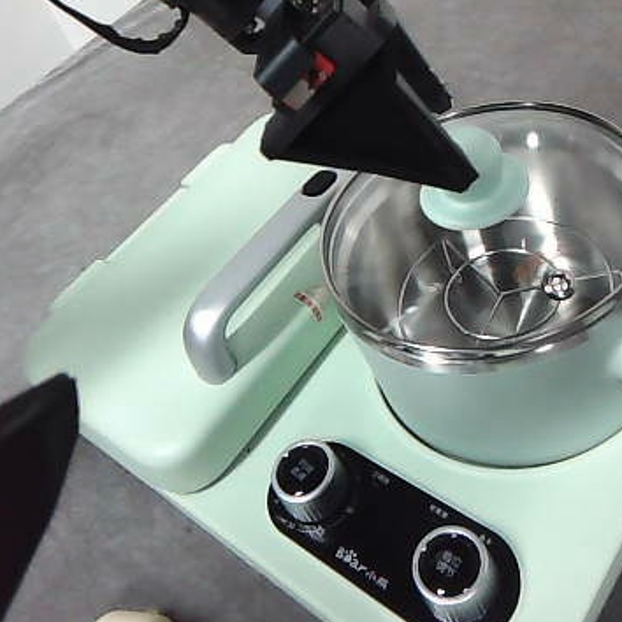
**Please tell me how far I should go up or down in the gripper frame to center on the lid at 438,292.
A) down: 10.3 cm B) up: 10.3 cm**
A

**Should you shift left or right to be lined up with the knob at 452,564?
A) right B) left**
A

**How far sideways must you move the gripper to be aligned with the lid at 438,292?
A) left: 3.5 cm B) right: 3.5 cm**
B

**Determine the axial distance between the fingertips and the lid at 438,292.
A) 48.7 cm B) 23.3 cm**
B

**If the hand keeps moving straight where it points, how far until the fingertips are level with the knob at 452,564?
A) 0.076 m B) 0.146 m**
B

